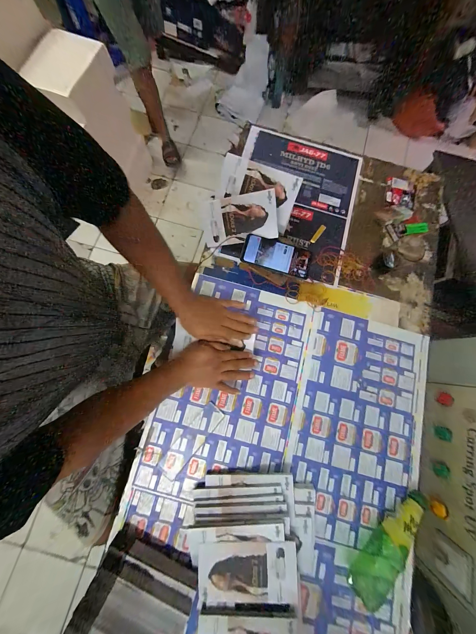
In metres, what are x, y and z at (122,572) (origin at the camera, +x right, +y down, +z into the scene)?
(-0.207, 0.460, 0.386)

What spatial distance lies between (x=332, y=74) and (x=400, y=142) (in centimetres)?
67.6

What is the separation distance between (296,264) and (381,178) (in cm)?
41.4

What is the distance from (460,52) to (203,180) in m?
1.666

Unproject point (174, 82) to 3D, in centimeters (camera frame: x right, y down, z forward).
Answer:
(-47.1, -174.6, 159.2)

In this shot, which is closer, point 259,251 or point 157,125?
point 259,251

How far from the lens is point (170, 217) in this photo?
140.6 centimetres

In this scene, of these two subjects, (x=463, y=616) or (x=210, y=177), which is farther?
(x=210, y=177)

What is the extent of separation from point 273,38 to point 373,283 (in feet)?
6.322

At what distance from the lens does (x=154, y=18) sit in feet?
4.793

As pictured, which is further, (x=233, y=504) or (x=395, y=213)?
(x=395, y=213)

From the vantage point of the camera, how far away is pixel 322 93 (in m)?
1.539

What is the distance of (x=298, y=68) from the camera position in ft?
4.869

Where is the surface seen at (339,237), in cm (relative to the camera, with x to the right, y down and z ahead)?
(27.1, -21.1, 57.0)

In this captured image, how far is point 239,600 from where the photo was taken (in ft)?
1.280

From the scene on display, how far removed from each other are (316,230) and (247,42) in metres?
1.798

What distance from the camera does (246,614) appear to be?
39.0cm

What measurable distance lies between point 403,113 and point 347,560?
7.792 feet

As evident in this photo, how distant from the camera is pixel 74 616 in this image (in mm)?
358

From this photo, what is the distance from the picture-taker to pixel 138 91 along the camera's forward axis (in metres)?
1.315

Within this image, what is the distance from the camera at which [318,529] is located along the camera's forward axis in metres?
0.436
